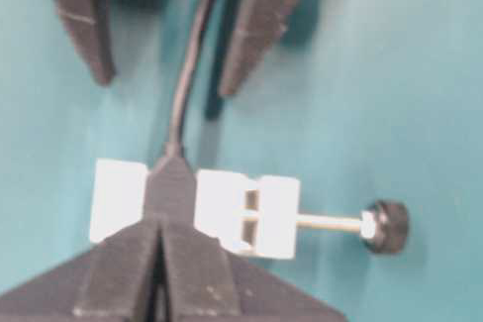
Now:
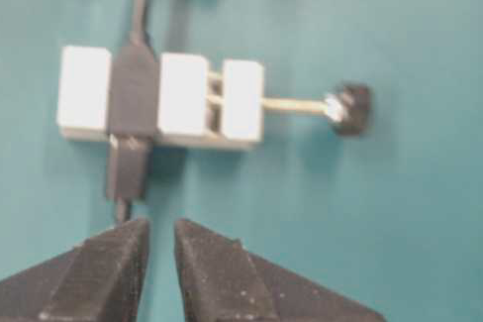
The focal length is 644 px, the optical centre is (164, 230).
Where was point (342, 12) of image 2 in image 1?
[382, 128]
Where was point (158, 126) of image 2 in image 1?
hidden
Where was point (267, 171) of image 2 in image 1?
hidden
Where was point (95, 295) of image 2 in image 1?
on the gripper
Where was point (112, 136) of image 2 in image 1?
hidden
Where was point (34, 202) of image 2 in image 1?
hidden
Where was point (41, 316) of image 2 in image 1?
on the gripper
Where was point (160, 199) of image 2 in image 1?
hidden
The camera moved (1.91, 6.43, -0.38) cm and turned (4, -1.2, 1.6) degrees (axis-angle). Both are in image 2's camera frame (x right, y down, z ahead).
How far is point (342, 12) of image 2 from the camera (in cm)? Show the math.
Match in image 1: (382, 128)
Lens distortion: small
Without the rotation = (382, 128) rotated by (-4, 1.2, -1.6) degrees = (393, 167)
Parallax in y = 167 - 12 = 155 px
Pixels from centre = 167 - 230 = -63 px
Depth = (focal length * move down - pixels from centre * move ahead) / parallax = (644 * 6.43 - (-63) * (-0.38)) / 155 = (4140.92 - 23.94) / 155 = 4116.98 / 155 = 26.6 cm
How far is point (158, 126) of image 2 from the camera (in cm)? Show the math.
Match in image 1: hidden, so can't triangulate
Estimated depth ~ 22.8 cm
